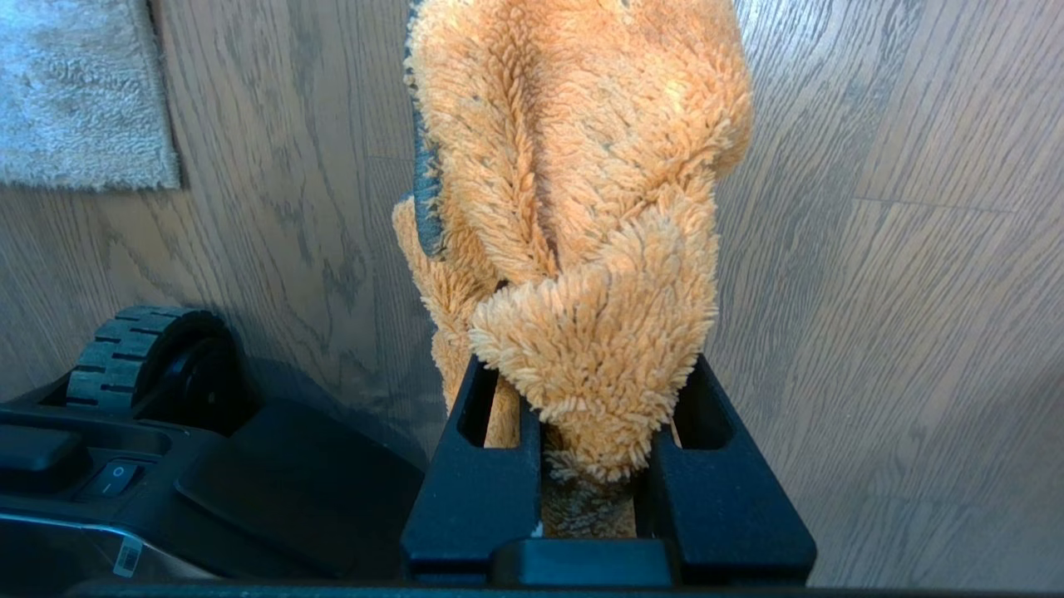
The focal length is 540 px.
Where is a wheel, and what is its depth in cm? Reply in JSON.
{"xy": [142, 339], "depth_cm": 39.9}
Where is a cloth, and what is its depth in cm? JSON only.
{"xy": [83, 100], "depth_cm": 37.4}
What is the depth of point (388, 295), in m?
0.435
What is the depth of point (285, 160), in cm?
40.0
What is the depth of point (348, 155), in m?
0.395
